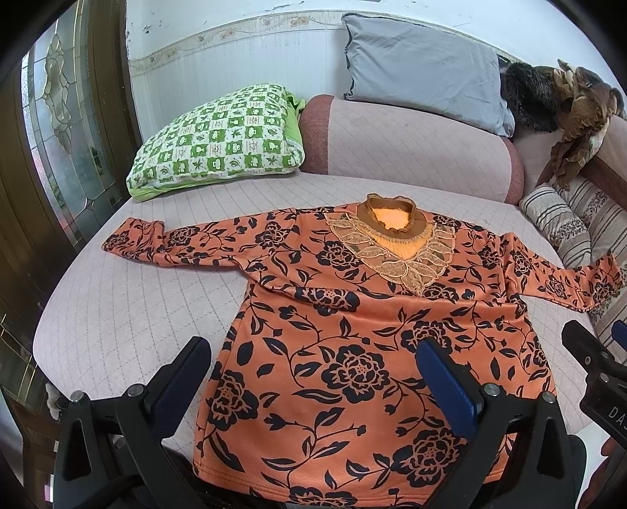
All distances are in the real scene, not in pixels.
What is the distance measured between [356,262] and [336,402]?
22.0 centimetres

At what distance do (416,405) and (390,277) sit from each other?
0.652 feet

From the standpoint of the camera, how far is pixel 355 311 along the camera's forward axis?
30.2 centimetres

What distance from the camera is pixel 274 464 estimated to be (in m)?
0.173

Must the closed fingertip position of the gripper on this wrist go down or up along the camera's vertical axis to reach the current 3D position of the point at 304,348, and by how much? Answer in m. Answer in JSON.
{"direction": "down", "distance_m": 0.059}

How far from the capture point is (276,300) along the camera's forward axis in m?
0.326

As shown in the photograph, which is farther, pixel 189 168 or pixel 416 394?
pixel 189 168

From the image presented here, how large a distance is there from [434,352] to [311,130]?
2.284ft

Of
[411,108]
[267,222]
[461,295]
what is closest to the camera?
[461,295]

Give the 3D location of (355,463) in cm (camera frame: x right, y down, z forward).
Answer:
(4.3, 18.8, 17.2)

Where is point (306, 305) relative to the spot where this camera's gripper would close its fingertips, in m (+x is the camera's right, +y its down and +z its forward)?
(-0.006, 0.017, 0.192)

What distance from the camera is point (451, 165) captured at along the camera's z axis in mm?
594

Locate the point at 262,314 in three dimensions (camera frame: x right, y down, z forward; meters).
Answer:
(-0.062, 0.060, 0.303)

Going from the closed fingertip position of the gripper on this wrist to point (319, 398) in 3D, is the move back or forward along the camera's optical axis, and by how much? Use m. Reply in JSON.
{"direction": "forward", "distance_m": 0.097}

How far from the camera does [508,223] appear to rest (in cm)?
49.4

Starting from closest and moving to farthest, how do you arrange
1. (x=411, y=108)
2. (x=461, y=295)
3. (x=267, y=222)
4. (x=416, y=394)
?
(x=416, y=394), (x=461, y=295), (x=267, y=222), (x=411, y=108)

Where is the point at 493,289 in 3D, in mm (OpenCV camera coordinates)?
(311, 37, 325)

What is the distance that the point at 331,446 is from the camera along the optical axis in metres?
0.188

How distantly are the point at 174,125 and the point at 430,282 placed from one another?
2.486ft

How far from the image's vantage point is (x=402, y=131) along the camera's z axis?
0.589m

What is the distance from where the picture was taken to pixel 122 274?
367 mm

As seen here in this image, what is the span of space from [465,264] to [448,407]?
1.285ft

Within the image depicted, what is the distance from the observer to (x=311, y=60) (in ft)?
2.157

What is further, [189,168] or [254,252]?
[189,168]

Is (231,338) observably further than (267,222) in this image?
No

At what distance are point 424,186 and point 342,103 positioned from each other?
366 millimetres

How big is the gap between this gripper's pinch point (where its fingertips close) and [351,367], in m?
0.152
